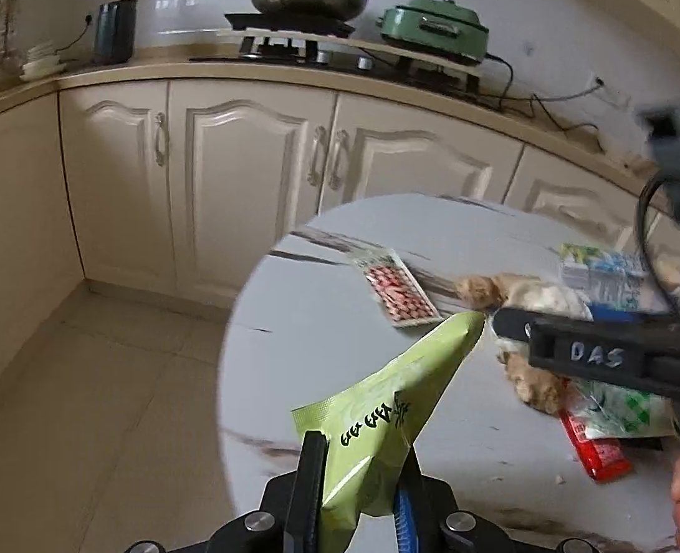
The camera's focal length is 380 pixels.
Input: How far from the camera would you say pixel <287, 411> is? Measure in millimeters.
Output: 192
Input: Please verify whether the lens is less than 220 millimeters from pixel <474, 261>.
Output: no
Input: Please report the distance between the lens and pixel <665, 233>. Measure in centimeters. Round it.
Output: 77
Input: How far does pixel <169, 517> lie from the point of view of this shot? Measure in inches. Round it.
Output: 26
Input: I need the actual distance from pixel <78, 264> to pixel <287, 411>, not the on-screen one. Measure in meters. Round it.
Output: 1.27
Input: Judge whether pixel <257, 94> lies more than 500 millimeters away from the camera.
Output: yes
